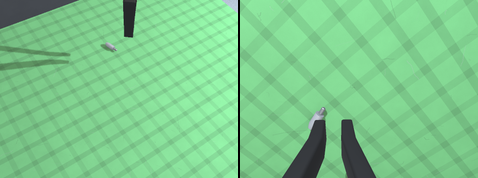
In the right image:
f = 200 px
> The plug: nearer than 210 millimetres to the end effector's fingertips? Write 1 for yes and 0 for no.
1
